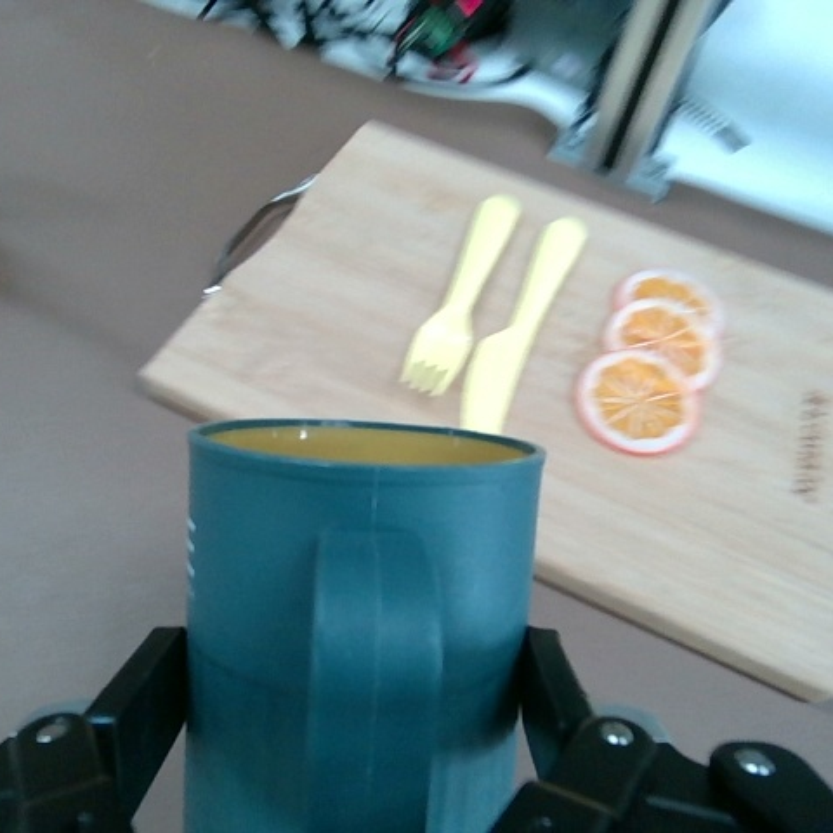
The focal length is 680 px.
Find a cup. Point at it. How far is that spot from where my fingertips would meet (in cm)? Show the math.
Where the fingertips would meet: at (353, 678), depth ≈ 16.4 cm
Cup: at (361, 568), depth ≈ 10.2 cm
Ahead = object depth − fingertip depth = 10.2 − 16.4 = -6.2 cm
Right of the fingertips ≈ 0.5 cm
Down from the fingertips ≈ -4.0 cm
Total distance = √(ahead² + right² + down²) = √((-6.2)² + 0.5² + (-4.0)²) = 7.4 cm
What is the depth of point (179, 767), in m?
0.242
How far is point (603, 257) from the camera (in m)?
0.388
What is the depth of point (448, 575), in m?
0.115
